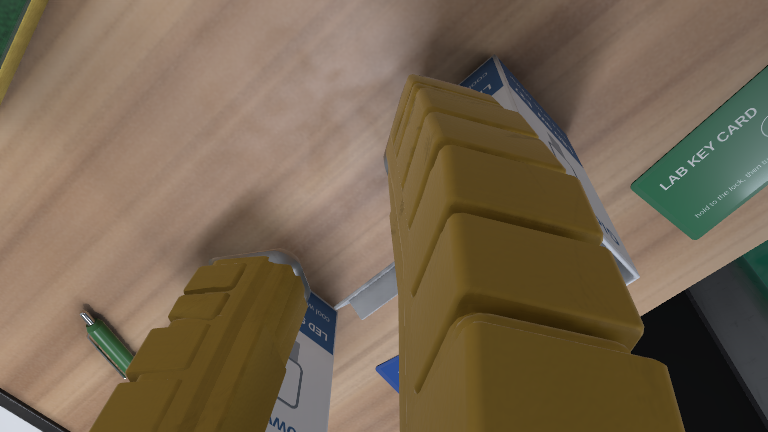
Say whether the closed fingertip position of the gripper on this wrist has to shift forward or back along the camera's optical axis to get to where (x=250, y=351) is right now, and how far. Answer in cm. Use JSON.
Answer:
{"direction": "back", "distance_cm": 2.3}

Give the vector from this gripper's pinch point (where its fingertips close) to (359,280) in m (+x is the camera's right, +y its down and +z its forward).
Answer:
(-0.015, 0.026, 0.231)

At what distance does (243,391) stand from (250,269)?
31mm

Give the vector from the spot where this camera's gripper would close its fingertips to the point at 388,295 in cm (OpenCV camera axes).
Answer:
(0.0, 1.1, 3.1)

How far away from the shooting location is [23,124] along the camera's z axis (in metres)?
0.321

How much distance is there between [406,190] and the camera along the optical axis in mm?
90

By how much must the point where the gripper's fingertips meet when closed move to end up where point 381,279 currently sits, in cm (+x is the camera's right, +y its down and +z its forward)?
(-0.2, 0.7, 3.1)

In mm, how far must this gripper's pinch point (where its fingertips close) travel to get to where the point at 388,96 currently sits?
184

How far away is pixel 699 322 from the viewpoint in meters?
0.928

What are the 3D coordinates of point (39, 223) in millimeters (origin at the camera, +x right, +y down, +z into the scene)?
(-182, 4, 352)

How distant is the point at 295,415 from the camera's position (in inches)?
11.87

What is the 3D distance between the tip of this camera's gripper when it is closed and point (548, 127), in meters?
0.167

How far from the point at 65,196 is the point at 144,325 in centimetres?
9.1

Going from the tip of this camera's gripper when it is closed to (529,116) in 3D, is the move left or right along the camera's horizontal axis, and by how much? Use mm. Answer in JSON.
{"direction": "right", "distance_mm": 56}

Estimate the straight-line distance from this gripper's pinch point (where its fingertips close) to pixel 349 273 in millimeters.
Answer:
230

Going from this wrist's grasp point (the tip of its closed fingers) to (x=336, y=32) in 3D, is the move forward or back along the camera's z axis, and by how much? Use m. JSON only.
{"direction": "forward", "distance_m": 0.156}

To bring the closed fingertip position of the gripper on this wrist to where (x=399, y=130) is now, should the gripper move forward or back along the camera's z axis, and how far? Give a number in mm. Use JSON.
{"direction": "back", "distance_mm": 29}

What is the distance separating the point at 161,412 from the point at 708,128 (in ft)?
0.970

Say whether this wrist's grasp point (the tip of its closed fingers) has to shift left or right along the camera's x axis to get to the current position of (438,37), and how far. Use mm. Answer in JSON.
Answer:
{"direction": "right", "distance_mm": 23}

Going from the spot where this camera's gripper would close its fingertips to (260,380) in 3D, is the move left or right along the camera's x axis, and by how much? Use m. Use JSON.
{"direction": "left", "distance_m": 0.023}
